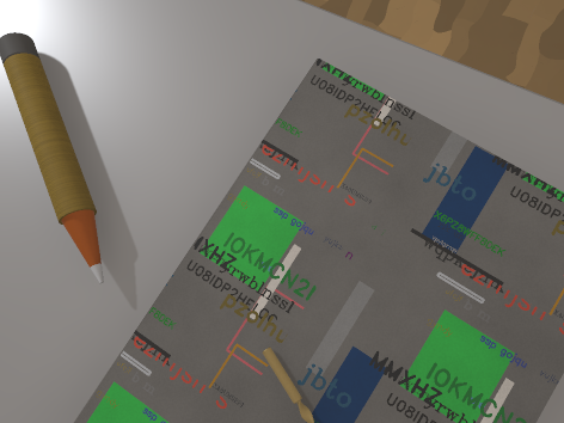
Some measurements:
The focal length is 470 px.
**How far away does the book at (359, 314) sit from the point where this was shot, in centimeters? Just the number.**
19.4

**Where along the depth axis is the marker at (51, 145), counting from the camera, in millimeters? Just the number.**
232

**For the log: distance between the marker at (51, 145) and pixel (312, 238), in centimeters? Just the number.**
13.5

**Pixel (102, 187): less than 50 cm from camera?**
yes

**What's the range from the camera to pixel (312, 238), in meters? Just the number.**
0.203

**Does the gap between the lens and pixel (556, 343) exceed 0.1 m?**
yes

